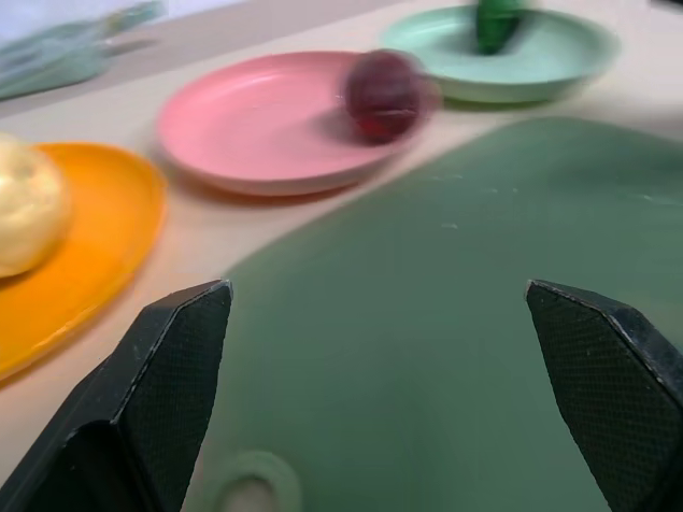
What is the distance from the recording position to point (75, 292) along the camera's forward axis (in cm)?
21.0

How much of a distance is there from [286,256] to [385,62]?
0.475 ft

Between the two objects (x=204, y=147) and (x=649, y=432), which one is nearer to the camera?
(x=649, y=432)

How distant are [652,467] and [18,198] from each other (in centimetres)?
24.6

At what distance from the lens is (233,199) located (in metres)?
0.262

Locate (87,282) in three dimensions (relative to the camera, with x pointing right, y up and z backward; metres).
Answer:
(-0.129, -0.013, -0.214)

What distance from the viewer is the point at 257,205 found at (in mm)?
256

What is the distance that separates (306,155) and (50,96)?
0.299 m

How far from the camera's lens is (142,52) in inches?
18.94

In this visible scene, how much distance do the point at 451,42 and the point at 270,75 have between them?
0.185 meters

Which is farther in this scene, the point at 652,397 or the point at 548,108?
the point at 548,108

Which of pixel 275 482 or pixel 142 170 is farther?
pixel 142 170

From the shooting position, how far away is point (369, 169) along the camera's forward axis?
25.1 centimetres

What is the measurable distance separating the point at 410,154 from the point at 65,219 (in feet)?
0.672

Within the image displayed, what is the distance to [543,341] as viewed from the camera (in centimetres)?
9.4

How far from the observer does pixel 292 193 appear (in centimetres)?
24.3

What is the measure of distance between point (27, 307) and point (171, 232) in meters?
0.078

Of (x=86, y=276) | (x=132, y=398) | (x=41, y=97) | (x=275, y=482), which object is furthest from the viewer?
(x=41, y=97)

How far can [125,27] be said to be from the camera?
1.696ft

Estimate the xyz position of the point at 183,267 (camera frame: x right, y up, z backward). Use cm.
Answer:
(-8.2, -0.6, -22.1)

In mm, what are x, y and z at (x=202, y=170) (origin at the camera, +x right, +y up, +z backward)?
(-81, 50, -249)

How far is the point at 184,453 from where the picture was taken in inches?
2.79

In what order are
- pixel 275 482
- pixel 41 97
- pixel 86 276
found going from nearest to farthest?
pixel 275 482 → pixel 86 276 → pixel 41 97
